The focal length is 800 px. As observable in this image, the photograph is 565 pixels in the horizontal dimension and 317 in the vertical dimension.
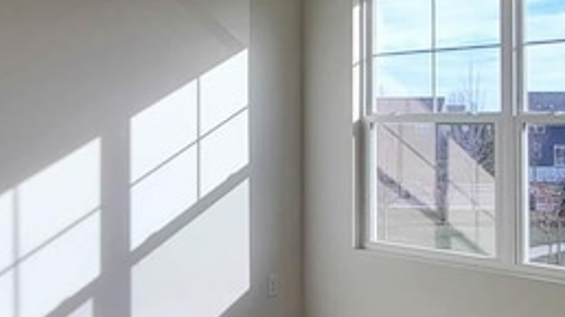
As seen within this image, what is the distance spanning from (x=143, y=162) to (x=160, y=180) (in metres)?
0.14

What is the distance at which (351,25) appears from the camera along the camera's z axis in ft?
14.7

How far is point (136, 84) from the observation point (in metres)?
3.84

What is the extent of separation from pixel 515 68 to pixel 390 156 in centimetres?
89

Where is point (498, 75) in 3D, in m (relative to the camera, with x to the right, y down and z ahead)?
(1.03, -0.39, 3.89)

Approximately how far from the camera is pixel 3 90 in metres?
3.34

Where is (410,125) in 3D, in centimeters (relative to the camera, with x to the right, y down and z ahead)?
(69, -17, 433)

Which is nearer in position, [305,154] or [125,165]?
[125,165]

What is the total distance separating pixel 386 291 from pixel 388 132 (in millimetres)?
878

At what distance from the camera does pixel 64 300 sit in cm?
353

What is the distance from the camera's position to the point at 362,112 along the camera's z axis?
14.8 ft

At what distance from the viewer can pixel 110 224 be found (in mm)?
3724

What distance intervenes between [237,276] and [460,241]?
121cm

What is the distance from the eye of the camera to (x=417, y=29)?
4.30 metres

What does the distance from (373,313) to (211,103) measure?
1442 millimetres

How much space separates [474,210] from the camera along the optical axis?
399 centimetres

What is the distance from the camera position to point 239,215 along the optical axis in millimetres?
4357

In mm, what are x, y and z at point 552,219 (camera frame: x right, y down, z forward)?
(1244, 287, 3682)

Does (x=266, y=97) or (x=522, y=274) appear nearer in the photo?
(x=522, y=274)

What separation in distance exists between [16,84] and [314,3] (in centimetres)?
191

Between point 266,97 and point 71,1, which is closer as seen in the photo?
point 71,1
